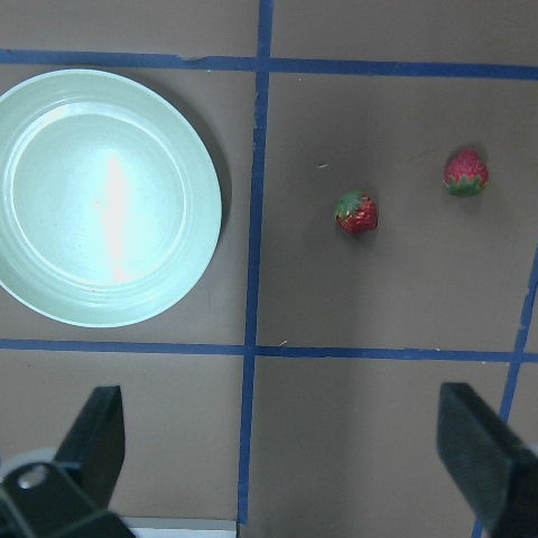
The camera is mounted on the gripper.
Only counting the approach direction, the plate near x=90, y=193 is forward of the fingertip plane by 0.268 meters.
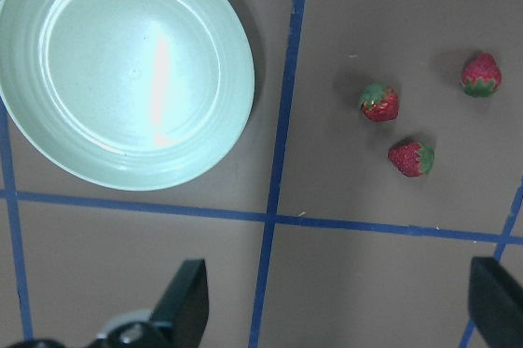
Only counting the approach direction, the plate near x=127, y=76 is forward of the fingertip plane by 0.213 meters.
